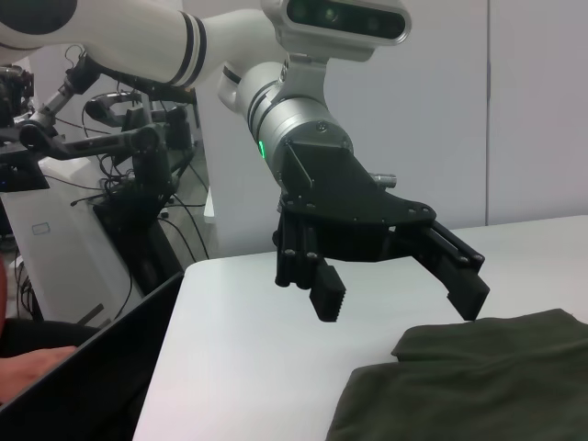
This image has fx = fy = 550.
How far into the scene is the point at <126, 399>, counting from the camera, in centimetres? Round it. About 65 centimetres
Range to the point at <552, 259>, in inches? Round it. About 26 inches
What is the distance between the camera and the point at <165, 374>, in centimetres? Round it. About 51 centimetres
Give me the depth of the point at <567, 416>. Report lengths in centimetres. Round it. About 40 centimetres
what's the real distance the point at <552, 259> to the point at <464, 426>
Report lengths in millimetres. About 340 millimetres
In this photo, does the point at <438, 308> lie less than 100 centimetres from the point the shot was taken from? Yes
